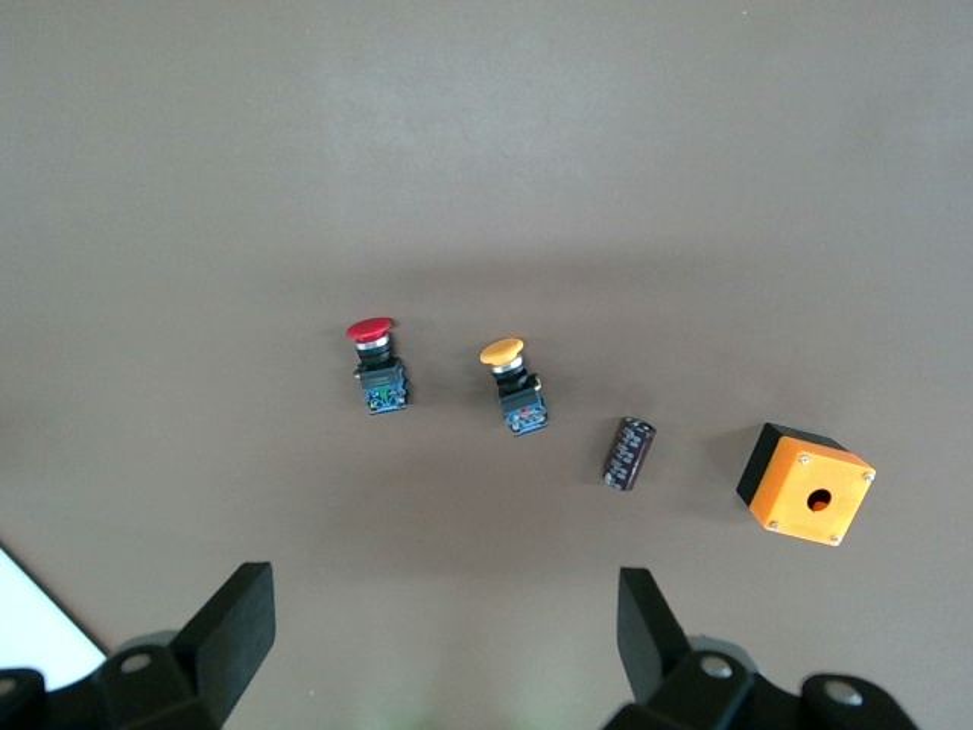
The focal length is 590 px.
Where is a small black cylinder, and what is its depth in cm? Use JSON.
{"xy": [627, 455], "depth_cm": 52.5}
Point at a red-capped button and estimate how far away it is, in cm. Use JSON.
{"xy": [374, 365], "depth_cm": 50.3}
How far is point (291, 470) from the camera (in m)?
0.558
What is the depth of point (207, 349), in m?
0.521
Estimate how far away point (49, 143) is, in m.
0.470
